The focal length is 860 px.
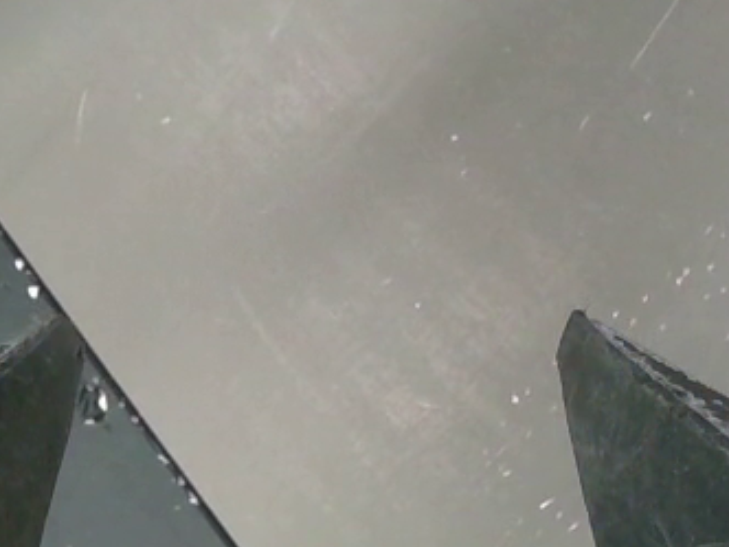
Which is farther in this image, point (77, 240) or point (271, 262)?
point (77, 240)

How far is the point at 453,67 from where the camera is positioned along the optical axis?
371 mm

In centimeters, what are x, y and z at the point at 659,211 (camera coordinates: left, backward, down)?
(-11.6, -34.0, -2.4)

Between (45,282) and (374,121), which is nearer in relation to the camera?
(374,121)

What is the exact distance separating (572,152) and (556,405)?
0.102 metres

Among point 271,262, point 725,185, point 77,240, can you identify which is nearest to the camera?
point 725,185

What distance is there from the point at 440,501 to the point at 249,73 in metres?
0.210

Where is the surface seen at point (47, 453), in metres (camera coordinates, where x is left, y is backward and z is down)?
(0.049, -0.133, 0.028)

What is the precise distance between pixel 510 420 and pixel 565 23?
16.6 centimetres

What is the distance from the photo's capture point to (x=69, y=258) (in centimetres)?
42.2

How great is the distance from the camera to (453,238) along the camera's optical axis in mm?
364

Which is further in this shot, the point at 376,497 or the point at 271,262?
the point at 271,262

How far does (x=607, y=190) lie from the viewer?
34.7 centimetres

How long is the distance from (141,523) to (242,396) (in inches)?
2.95

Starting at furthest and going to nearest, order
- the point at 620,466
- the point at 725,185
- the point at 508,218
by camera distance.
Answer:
1. the point at 508,218
2. the point at 725,185
3. the point at 620,466

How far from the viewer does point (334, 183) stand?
1.255 ft

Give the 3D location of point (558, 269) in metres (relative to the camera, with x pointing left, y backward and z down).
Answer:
(-0.078, -0.350, -0.002)

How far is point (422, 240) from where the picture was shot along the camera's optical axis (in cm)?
36.8

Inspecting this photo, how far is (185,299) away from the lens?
400 millimetres

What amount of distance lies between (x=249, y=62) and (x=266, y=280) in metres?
0.104

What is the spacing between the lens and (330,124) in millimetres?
386

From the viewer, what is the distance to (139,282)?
16.08 inches

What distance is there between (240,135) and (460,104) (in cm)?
10.4
